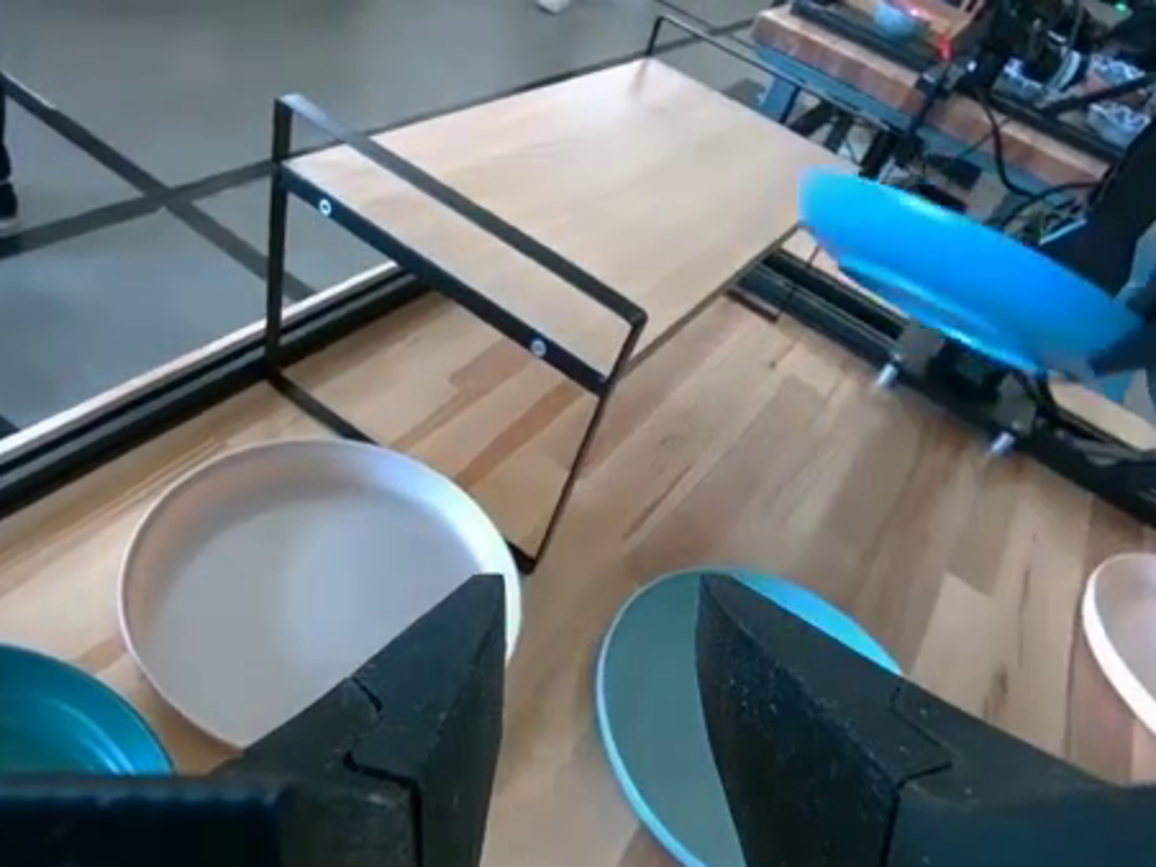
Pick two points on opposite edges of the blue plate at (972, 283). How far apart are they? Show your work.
True size ≈ 15.2 cm
Opposite edges: (801, 198), (1102, 348)
Apparent size = √((1102 − 801)² + (348 − 198)²) = 336 px
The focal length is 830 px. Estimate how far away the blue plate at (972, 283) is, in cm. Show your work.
Depth = focal length × true size ÷ apparent size = 830 × 15.2 ÷ 336 = 37.5 cm
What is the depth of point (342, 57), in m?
3.082
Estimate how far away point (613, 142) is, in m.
0.535
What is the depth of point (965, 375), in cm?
70.0
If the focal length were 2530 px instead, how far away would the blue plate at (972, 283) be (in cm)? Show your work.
Depth = focal length × true size ÷ apparent size = 2530 × 15.2 ÷ 336 = 114.5 cm
